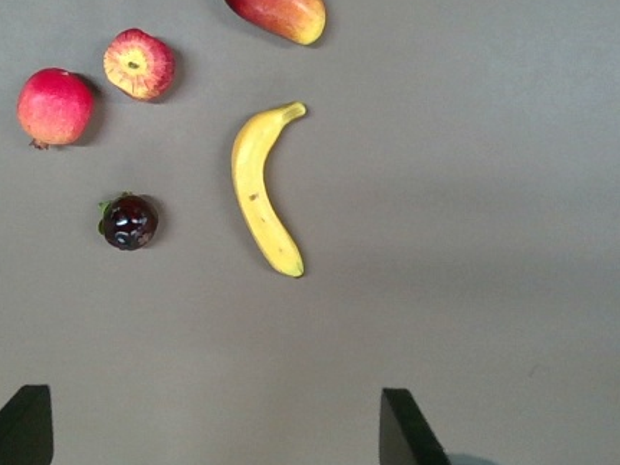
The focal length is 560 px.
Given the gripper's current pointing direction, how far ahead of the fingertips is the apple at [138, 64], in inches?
15.8in
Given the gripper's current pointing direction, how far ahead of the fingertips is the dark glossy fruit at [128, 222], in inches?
17.0in
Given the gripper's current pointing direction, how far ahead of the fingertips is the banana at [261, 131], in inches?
17.1in
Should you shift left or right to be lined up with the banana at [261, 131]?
right
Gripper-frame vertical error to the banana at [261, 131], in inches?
4.1in up
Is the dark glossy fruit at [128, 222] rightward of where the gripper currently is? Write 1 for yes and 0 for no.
0
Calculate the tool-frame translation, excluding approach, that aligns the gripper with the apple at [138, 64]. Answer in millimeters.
101mm left, 168mm up
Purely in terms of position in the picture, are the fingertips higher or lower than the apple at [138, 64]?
lower
